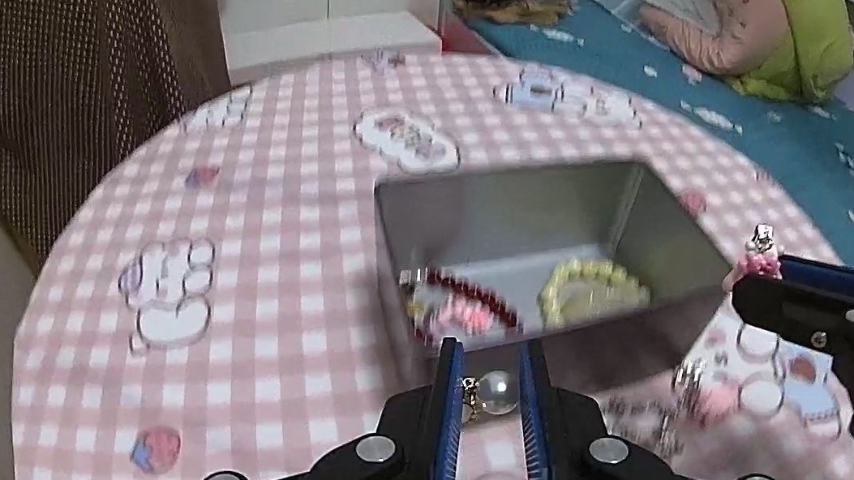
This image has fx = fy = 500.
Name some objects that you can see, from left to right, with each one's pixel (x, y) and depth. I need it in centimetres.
1. dark red bead bracelet: [410, 281], 25.9 cm
2. pink hair clip: [472, 316], 24.7 cm
3. gray storage box: [504, 231], 26.6 cm

